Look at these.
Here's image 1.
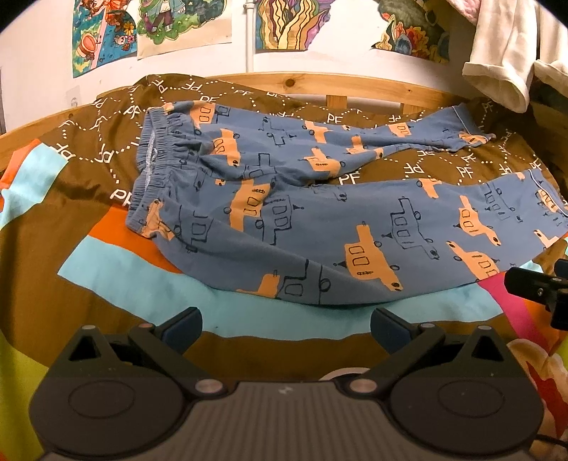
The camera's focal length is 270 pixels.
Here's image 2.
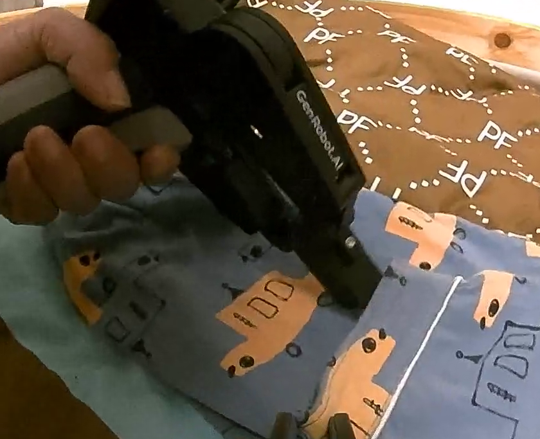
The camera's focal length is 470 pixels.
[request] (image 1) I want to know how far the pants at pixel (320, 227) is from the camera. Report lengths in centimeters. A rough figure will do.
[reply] 29 centimeters
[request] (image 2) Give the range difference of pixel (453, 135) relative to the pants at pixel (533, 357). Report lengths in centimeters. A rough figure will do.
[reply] 22 centimeters
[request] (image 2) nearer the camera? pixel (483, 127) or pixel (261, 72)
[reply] Pixel (261, 72)
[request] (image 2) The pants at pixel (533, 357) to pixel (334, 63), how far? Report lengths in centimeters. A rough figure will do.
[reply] 34 centimeters
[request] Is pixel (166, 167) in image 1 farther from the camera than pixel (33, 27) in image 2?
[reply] Yep
